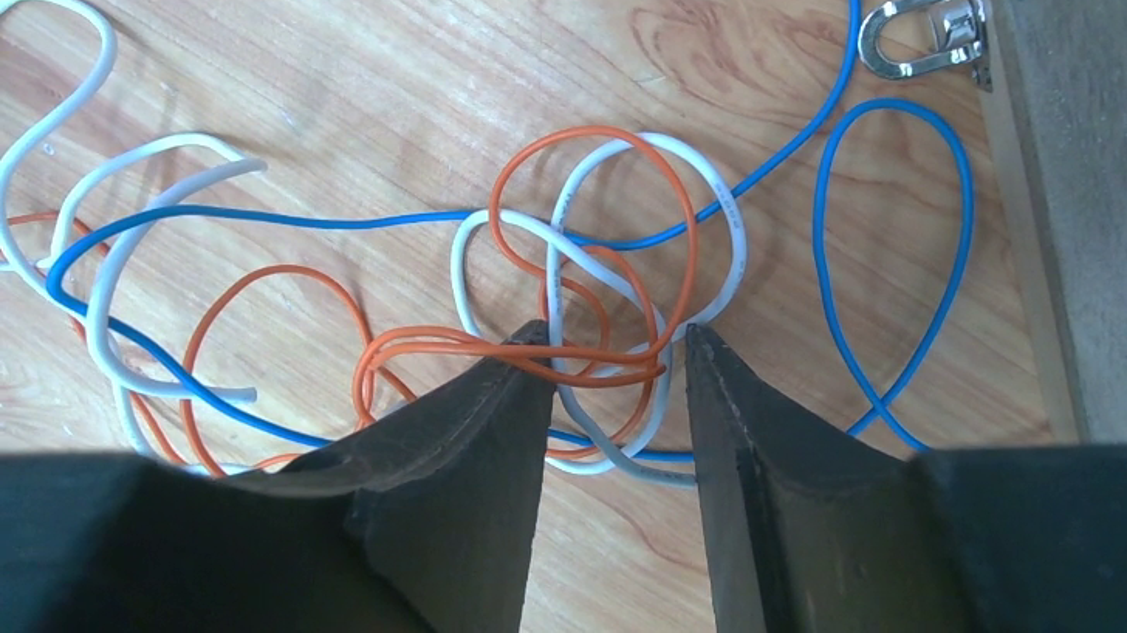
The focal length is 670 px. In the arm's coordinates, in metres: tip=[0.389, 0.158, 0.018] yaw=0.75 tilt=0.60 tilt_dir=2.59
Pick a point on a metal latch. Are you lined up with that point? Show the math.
Metal latch: pixel (954, 6)
Going straight down, the gripper lands at: (627, 330)
Offset right in the image ≈ 0.060 m
Offset up in the image ≈ 0.069 m
Image right, in the arm's axes = (cos(yaw), sin(yaw)) = (cos(0.75), sin(0.75)) = (0.732, 0.682)
Image up, in the arm's axes = (-sin(yaw), cos(yaw)) = (-0.682, 0.732)
Move = offset right * image right + offset up * image up = 0.060 * (0.732, 0.682) + 0.069 * (-0.682, 0.732) = (-0.003, 0.091) m
Target = tip + move = (0.389, 0.158) + (-0.003, 0.091) = (0.386, 0.249) m
Length of the move = sqrt((-0.003)^2 + 0.091^2) = 0.091 m
Lined up (within 0.02 m)? 0.091 >= 0.02, so no
